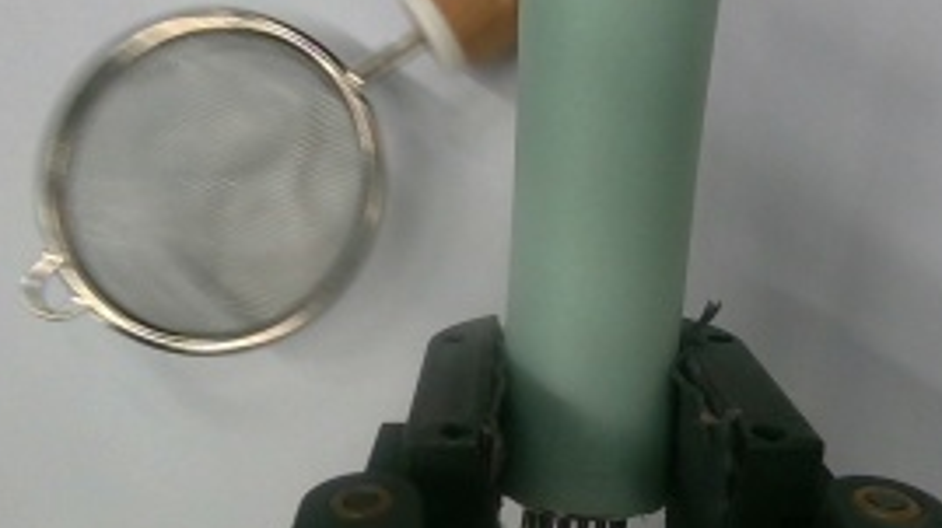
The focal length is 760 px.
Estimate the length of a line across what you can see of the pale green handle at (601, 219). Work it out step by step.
Actual span ≈ 1.9 cm
Endpoints: (515, 213), (686, 226)
Span in the image = sqrt((686 - 515)^2 + (226 - 213)^2) = 171 px
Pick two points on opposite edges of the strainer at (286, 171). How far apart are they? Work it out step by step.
Actual span ≈ 6.1 cm
Endpoints: (242, 12), (323, 305)
Span in the image = sqrt((323 - 242)^2 + (305 - 12)^2) = 304 px
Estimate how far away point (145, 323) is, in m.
0.15
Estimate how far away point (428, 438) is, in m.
0.08
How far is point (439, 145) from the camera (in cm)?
17.0
